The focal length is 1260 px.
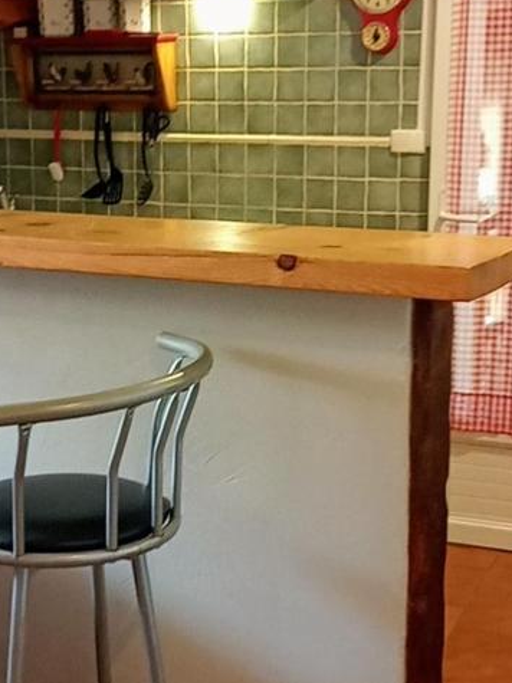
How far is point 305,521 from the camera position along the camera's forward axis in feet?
7.43

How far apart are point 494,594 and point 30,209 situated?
2161 millimetres

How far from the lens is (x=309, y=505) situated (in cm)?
226

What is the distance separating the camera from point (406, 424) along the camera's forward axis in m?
2.15

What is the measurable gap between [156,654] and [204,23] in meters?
2.66

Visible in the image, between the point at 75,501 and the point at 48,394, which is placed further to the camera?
the point at 48,394

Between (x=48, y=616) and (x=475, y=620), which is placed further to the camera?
(x=475, y=620)

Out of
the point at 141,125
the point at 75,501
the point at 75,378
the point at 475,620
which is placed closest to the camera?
the point at 75,501

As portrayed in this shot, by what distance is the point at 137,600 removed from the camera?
221cm

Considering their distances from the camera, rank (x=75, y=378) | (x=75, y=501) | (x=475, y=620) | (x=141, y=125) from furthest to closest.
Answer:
1. (x=141, y=125)
2. (x=475, y=620)
3. (x=75, y=378)
4. (x=75, y=501)

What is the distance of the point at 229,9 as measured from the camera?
4.17 metres

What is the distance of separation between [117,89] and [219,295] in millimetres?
2218

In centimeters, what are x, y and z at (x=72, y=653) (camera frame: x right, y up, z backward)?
(-37, -63, -253)

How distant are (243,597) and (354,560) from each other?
242mm

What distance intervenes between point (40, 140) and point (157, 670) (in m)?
2.85

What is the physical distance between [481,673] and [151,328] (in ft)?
5.03

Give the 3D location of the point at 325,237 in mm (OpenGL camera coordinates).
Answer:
(121, 180, -2193)

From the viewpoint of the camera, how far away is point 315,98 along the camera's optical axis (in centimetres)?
410

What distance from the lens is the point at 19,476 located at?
6.05 feet

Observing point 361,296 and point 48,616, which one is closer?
point 361,296

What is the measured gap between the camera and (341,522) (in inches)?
88.1

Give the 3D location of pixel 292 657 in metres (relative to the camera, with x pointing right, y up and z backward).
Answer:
(0.07, -0.58, -2.32)

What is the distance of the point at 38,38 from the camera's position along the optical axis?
4350 millimetres
